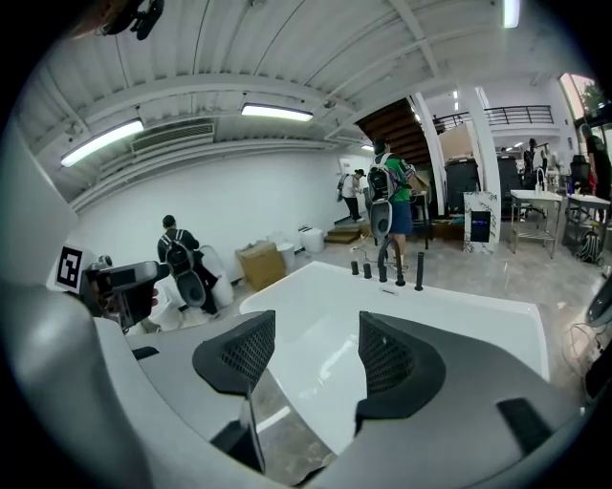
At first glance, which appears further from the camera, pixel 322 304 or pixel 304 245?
pixel 304 245

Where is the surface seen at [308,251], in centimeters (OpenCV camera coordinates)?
(-10.2, 21.4, 350.0)

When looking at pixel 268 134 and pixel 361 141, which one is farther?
pixel 361 141

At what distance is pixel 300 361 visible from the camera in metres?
0.456

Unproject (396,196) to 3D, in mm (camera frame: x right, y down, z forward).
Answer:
(988, -553, 1526)

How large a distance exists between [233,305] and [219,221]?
5.174ft

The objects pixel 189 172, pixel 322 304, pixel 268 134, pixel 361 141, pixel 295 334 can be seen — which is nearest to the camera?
pixel 295 334

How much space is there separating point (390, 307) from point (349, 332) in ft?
0.777

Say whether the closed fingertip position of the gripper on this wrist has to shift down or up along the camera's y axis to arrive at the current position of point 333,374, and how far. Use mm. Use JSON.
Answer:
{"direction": "down", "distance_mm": 392}

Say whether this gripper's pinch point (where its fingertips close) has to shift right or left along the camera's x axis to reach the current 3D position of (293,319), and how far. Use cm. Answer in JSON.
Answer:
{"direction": "left", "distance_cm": 9.4}

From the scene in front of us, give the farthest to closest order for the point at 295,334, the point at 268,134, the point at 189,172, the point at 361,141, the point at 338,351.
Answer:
1. the point at 361,141
2. the point at 268,134
3. the point at 189,172
4. the point at 295,334
5. the point at 338,351

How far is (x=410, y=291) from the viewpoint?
62.9cm

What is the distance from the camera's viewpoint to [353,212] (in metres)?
3.979

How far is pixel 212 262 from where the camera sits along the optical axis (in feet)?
6.906

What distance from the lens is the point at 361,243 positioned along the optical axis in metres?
3.079

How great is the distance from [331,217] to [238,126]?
3.247 metres

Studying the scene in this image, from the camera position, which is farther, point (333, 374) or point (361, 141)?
point (361, 141)

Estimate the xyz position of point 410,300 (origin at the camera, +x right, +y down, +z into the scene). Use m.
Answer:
(0.472, 0.278, 0.592)

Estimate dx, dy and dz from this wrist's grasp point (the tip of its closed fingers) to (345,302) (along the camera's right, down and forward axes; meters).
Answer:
(0.183, 0.265, 0.623)

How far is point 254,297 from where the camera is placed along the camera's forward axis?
97.2 centimetres

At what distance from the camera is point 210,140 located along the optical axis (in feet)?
5.864

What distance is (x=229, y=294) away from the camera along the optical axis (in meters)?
2.030

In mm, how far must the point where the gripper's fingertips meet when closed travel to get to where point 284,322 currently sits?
692

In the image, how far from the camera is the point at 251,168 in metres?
2.776

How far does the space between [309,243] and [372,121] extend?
3273 millimetres

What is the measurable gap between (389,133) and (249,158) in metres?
3.401

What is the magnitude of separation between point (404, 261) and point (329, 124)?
3.201 m
